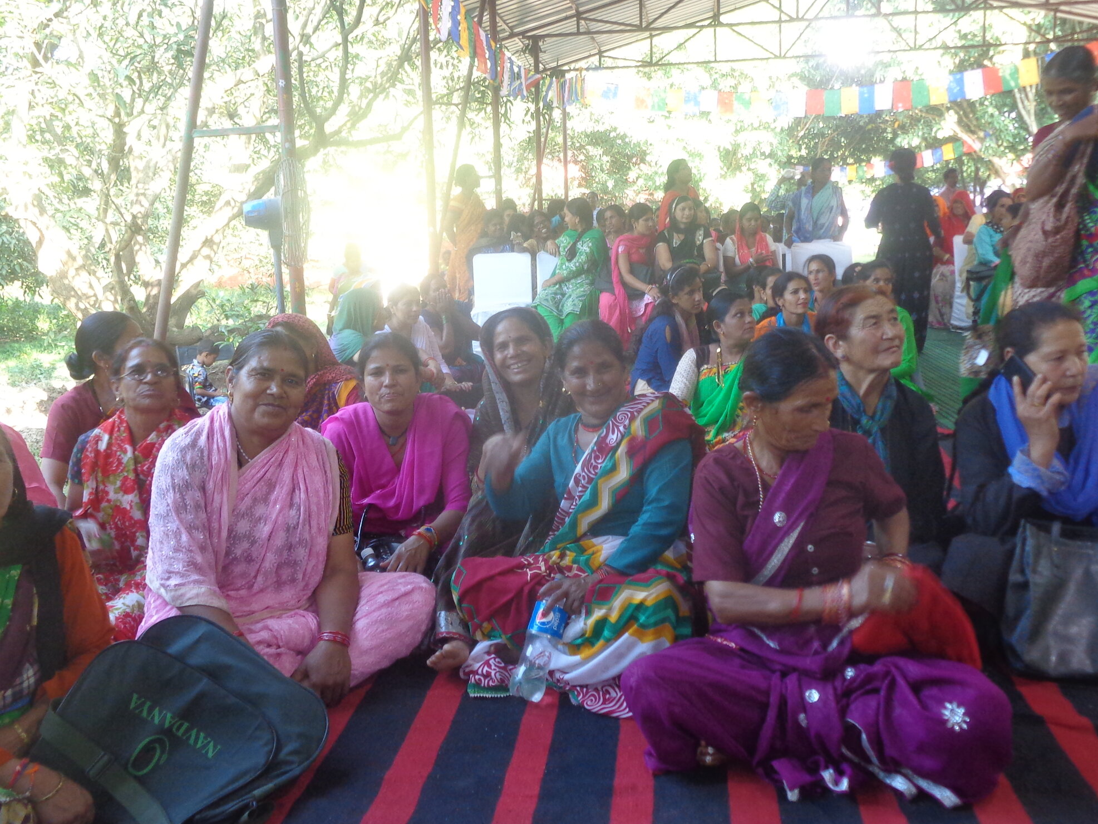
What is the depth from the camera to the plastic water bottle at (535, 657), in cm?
258.6
